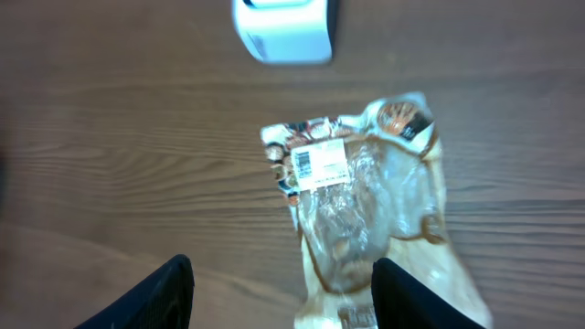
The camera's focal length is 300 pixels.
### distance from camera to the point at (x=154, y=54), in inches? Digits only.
16

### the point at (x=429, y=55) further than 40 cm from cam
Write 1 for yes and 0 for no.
0

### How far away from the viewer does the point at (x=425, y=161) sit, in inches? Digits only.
11

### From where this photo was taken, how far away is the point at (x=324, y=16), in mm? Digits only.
256

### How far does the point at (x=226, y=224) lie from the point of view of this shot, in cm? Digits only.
32

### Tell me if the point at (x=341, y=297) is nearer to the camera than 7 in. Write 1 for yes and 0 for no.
0

